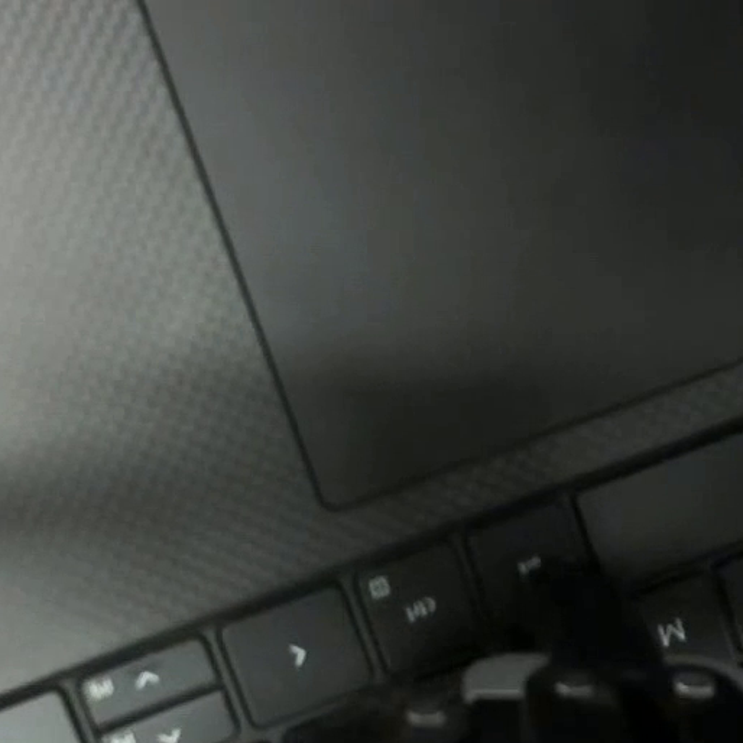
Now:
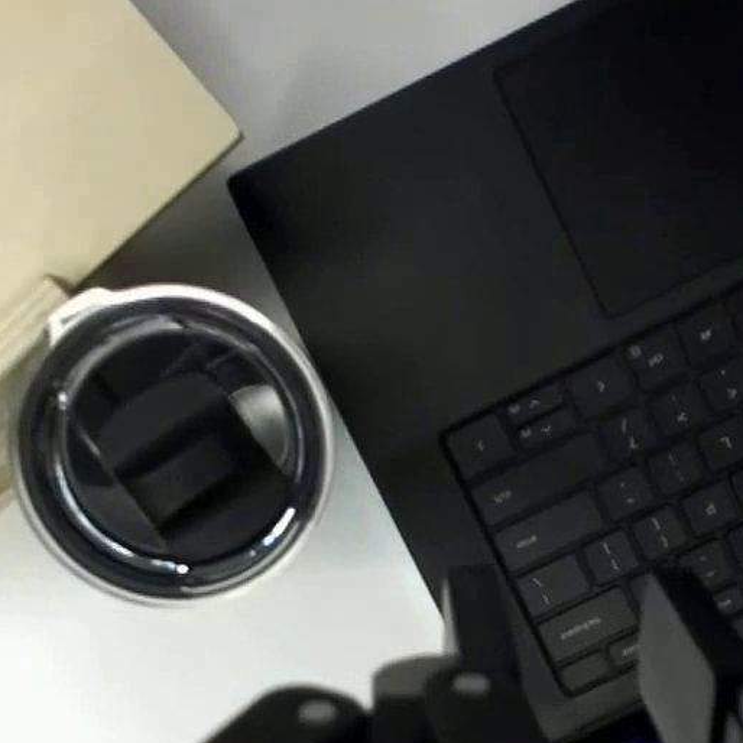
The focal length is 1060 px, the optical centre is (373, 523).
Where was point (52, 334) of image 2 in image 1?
out of view
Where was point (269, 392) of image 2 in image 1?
out of view
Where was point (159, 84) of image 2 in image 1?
out of view
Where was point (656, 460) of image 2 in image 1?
out of view
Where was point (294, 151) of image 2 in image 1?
out of view
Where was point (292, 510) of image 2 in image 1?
out of view
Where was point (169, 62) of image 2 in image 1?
out of view
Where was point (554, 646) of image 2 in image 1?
out of view
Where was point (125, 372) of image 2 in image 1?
out of view
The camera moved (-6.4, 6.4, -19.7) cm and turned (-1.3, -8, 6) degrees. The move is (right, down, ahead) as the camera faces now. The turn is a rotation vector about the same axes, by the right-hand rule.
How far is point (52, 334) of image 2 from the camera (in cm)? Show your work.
In image 1: out of view, so can't triangulate
Depth ≈ 22.5 cm
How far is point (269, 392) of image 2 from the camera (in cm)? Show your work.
In image 1: out of view, so can't triangulate
Depth ≈ 24.4 cm
